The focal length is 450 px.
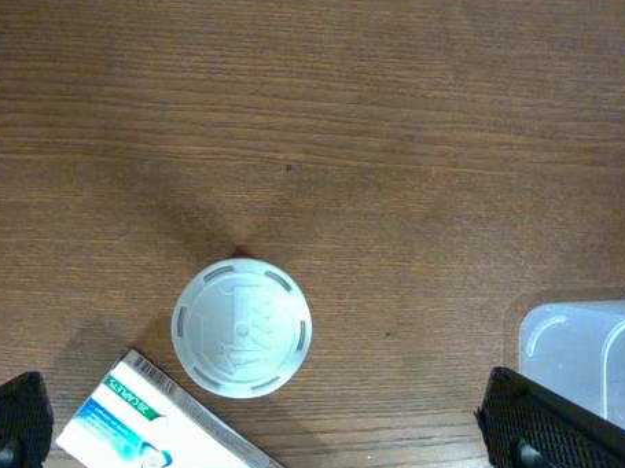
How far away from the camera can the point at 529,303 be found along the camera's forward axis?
26.6 cm

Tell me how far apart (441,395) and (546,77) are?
0.633 feet

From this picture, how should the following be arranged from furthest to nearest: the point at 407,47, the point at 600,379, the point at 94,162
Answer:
the point at 407,47
the point at 94,162
the point at 600,379

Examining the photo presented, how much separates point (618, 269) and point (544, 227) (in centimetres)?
5.1

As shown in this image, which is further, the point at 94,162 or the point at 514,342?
the point at 514,342

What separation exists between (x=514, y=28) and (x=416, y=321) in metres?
0.179

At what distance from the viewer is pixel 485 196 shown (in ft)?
0.867

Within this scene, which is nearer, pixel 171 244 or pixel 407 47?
pixel 171 244

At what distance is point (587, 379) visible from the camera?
8.25 inches

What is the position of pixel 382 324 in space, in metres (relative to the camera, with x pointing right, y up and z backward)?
(0.038, -0.051, -0.254)

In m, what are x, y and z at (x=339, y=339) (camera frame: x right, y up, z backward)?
(0.015, -0.059, -0.250)

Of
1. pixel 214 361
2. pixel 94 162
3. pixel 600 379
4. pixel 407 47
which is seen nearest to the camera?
pixel 214 361

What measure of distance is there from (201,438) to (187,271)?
0.085 meters

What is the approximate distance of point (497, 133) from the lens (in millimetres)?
266

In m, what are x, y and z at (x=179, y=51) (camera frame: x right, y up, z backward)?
(-0.074, 0.101, -0.241)

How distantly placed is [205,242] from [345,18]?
0.149m

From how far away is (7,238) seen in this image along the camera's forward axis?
226mm

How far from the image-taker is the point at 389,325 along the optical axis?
0.254 meters

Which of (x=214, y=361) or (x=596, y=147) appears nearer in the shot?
(x=214, y=361)

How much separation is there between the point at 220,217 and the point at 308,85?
0.089 metres

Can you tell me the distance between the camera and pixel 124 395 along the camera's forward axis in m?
0.208

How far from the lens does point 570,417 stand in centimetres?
7.5

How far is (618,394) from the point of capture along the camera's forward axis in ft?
0.592
